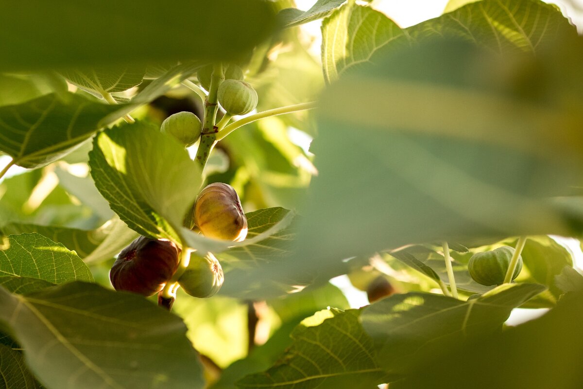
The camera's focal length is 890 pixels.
How far is the unripe fig near (145, 266) located from the green leaf near (436, 322), in millimetres? Answer in a sentence. -> They're about 172 millimetres apart.
From this photo, how wide is the unripe fig near (145, 266), in millimetres? Tell me briefly. -> Something like 45 millimetres.
Can you tell how far the green leaf near (436, 322) is from the camera, in millimetres? Tell me briefly. -> Depth: 507 millimetres.
